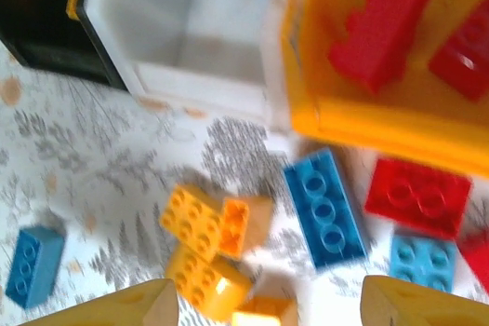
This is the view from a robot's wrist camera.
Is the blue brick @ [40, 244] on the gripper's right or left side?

Left

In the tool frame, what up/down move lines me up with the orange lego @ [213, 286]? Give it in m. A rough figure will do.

0.11 m down

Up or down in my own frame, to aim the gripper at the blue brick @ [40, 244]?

Down

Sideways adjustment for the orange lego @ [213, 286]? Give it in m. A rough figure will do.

0.03 m left

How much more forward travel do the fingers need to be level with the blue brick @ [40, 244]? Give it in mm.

Roughly 170 mm

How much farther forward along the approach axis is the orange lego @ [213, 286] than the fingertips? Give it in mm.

Roughly 109 mm

